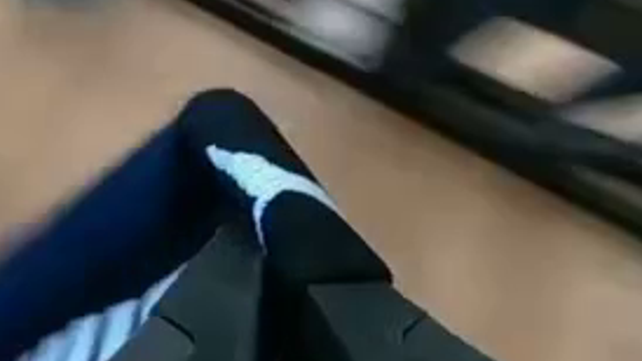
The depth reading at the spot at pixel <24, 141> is 51.5 cm.
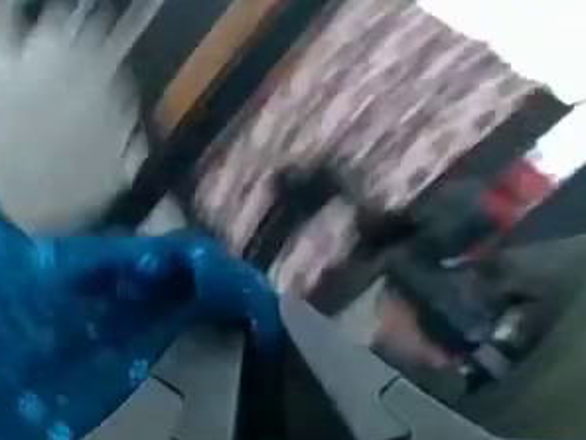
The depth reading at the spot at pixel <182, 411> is 6.5 cm.
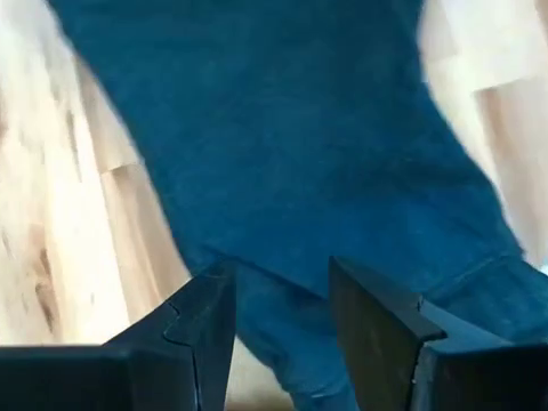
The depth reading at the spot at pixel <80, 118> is 22.5 cm.
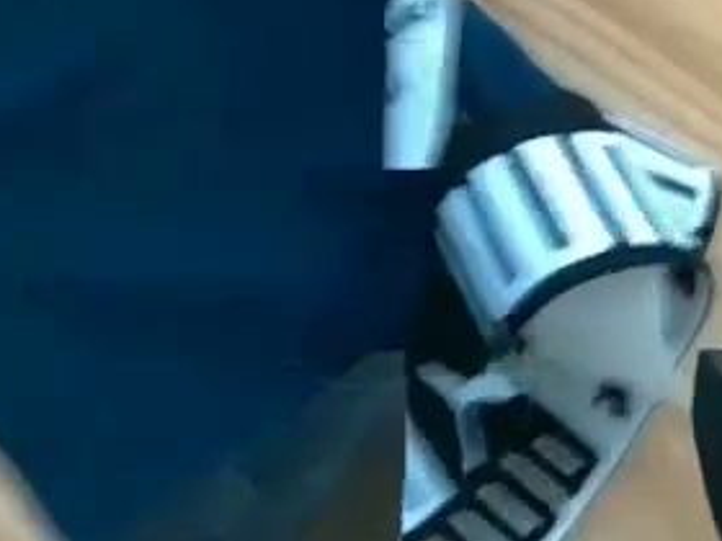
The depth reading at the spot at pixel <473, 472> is 19.2 cm.
